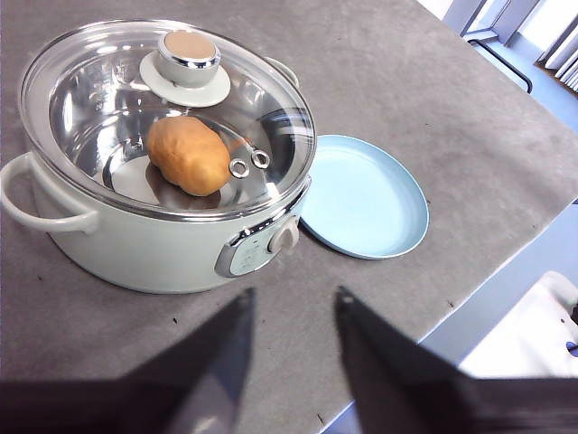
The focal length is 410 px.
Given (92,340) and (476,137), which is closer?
(92,340)

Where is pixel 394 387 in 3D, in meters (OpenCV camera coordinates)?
(0.019, 0.033, 0.080)

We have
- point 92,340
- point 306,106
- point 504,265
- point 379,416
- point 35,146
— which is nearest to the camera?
point 379,416

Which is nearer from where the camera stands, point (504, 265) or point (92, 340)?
point (92, 340)

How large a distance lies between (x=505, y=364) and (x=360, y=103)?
442 millimetres

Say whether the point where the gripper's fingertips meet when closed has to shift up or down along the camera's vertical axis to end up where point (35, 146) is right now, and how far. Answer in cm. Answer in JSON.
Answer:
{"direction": "up", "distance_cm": 7.7}

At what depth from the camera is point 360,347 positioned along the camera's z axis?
101 millimetres

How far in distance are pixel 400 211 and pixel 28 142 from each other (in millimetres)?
426

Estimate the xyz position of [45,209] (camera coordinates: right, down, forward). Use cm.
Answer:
(-20.0, -0.7, 33.0)

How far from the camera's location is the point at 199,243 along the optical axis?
0.312m

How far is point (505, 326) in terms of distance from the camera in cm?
53.6

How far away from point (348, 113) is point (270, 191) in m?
0.370

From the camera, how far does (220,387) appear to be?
9.5 centimetres

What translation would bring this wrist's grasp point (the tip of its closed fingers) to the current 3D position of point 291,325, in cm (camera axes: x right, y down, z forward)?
(-0.4, 8.2, 28.3)

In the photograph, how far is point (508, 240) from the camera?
0.593 meters

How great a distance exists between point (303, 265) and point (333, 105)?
0.317 meters

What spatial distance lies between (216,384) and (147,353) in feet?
0.995

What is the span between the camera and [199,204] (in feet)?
1.330

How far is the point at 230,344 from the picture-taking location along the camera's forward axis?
10.0 cm

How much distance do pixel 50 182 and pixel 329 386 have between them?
11.55 inches

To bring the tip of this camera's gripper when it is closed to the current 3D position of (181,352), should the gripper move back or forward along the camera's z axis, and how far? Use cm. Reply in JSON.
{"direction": "back", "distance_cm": 4.3}

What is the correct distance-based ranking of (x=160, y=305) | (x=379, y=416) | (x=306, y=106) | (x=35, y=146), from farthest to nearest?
1. (x=306, y=106)
2. (x=160, y=305)
3. (x=35, y=146)
4. (x=379, y=416)

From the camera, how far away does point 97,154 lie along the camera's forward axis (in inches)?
15.77

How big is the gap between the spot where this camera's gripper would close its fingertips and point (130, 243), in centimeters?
21.4

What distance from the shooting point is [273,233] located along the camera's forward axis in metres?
0.351

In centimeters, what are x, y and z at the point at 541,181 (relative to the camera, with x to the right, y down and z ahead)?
(42.8, -6.3, 71.8)

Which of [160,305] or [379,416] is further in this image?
[160,305]
